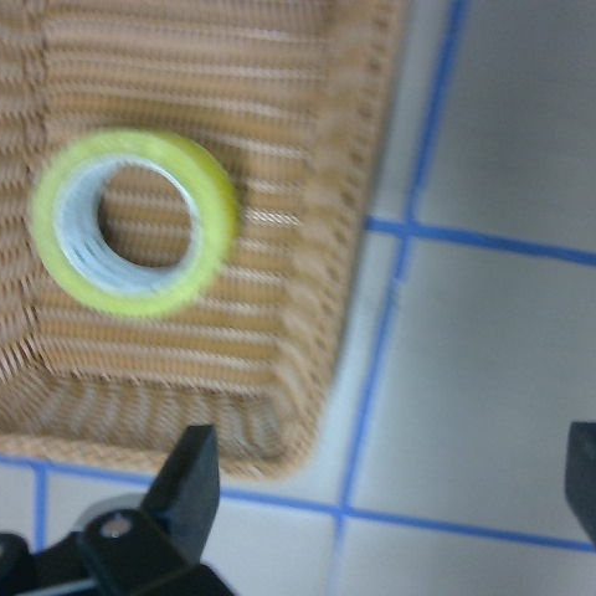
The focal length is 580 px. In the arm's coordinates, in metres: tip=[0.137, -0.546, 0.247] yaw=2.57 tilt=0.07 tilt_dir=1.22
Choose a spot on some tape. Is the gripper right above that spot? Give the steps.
Tape: pixel (117, 286)
Going straight down, the gripper lands at: (368, 252)
Error right in the picture ≈ -0.159 m
Error up in the picture ≈ -0.011 m
Picture right, in the arm's axes = (cos(yaw), sin(yaw)) = (cos(2.57), sin(2.57)) = (-0.841, 0.541)
Picture up, in the arm's axes = (-sin(yaw), cos(yaw)) = (-0.541, -0.841)
Move = error right * picture right + error up * picture up = -0.159 * (-0.841, 0.541) + (-0.011) * (-0.541, -0.841) = (0.140, -0.077) m
New position = tip + move = (0.137, -0.546) + (0.140, -0.077) = (0.277, -0.623) m
Length of the move = sqrt(0.140^2 + (-0.077)^2) = 0.160 m
Lined up (within 0.02 m)? 0.160 >= 0.02, so no
